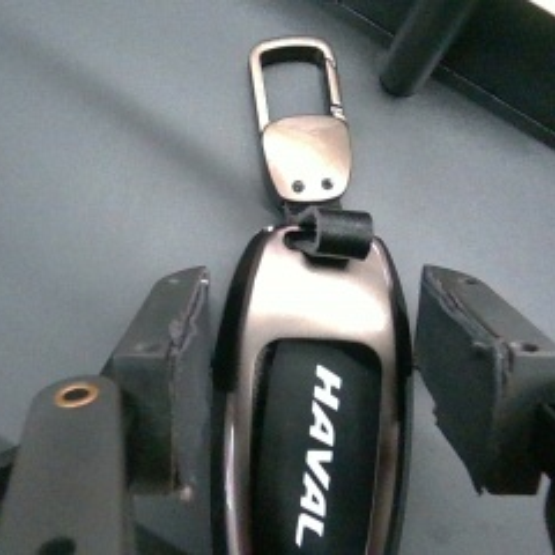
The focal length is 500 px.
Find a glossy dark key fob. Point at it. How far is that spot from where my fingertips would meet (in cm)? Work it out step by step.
Where the fingertips would meet: at (311, 306), depth ≈ 11.2 cm
Glossy dark key fob: at (311, 352), depth ≈ 8.7 cm
Ahead = object depth - fingertip depth = 8.7 - 11.2 = -2.5 cm
Right of the fingertips ≈ -0.2 cm
Down from the fingertips ≈ 0.7 cm
Distance = √(ahead² + right² + down²) = √((-2.5)² + (-0.2)² + 0.7²) = 2.6 cm
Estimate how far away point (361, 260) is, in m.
0.091
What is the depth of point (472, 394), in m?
0.074
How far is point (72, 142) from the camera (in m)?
0.123
